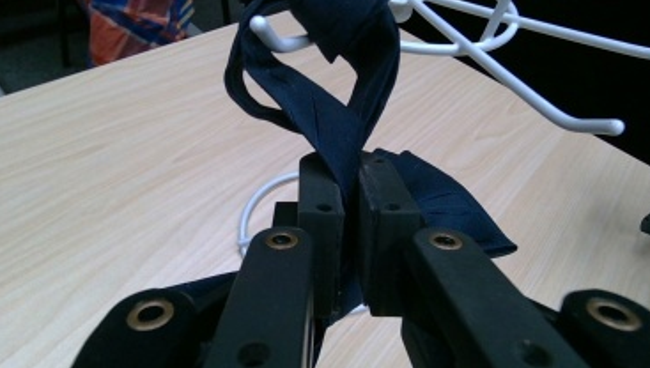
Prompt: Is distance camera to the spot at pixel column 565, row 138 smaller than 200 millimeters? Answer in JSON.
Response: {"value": false}

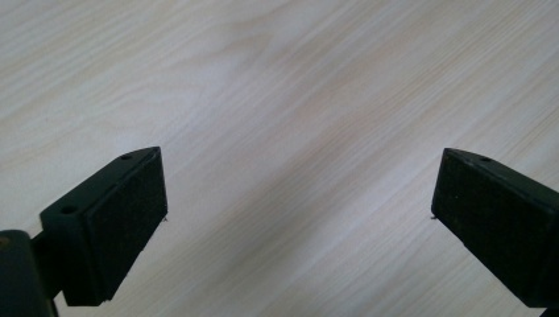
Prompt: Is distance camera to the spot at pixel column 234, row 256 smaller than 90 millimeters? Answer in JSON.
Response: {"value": false}

